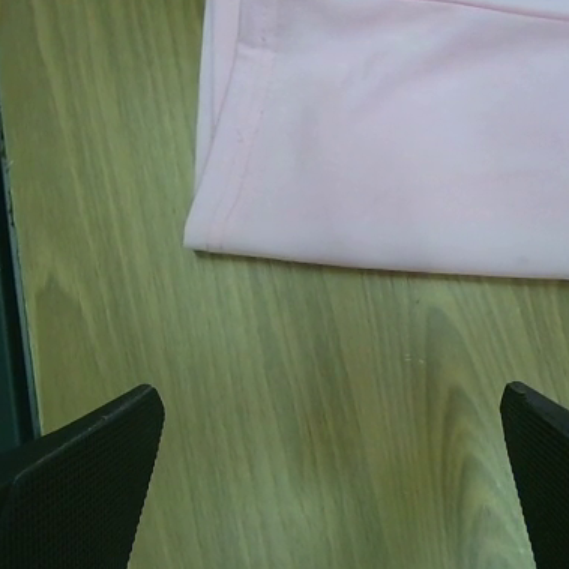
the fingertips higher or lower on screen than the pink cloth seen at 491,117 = lower
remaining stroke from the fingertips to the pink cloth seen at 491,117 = 155 mm
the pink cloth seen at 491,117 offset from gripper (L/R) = right: 70 mm
